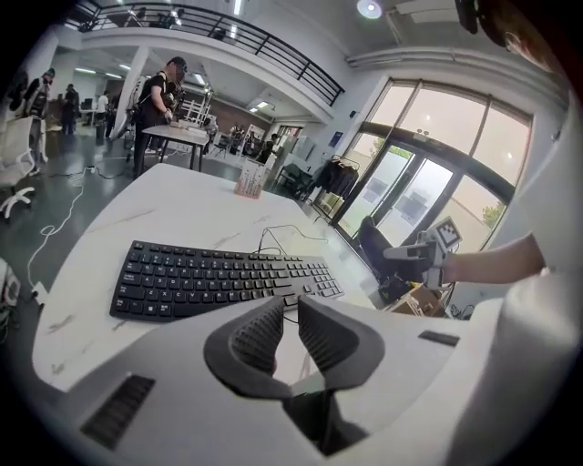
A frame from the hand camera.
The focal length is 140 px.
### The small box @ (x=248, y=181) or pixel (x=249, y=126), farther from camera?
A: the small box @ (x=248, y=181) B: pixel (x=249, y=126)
B

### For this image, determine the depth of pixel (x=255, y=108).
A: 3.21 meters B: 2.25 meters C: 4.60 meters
C

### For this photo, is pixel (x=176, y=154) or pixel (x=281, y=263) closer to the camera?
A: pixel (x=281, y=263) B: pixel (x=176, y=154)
A

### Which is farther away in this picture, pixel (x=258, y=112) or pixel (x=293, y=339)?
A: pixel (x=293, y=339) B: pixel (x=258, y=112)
B

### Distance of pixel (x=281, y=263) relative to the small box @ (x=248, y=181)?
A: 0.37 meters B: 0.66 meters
A

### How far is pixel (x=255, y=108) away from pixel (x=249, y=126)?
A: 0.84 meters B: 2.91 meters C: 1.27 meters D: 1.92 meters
A

